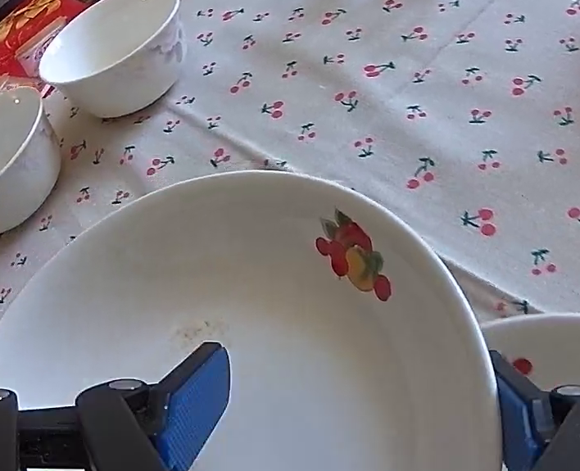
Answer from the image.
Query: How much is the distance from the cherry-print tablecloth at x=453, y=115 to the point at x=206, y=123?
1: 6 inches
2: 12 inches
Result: 1
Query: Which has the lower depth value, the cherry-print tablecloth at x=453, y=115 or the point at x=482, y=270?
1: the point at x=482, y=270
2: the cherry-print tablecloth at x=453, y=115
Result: 1
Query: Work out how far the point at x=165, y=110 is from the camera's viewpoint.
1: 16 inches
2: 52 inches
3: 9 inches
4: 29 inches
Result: 1
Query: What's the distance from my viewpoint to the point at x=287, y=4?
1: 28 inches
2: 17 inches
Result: 2
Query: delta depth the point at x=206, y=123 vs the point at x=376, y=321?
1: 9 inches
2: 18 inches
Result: 1
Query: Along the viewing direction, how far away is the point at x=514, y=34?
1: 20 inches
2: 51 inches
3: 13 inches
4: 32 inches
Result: 3
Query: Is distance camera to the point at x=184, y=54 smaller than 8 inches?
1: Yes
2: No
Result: 2
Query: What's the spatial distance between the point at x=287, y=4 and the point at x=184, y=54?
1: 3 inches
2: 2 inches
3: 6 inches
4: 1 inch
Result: 1
